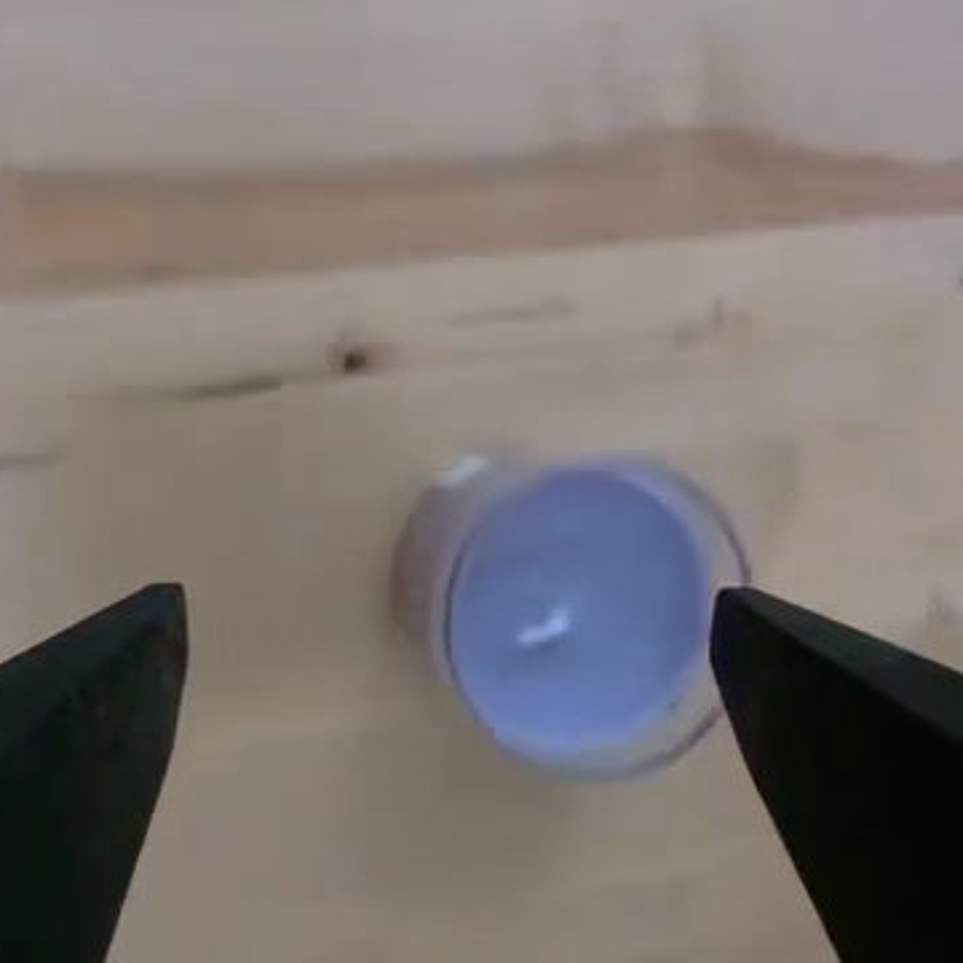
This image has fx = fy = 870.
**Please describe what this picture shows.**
The picture shows a bluish-purple candle in a clear glass container on a light wooden surface, with two dark gripper fingers at the lower left and right.

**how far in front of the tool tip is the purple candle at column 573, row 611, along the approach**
About 2.3 inches.

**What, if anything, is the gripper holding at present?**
It does not appear to hold anything.

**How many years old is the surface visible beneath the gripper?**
The photo cannot reveal its age.

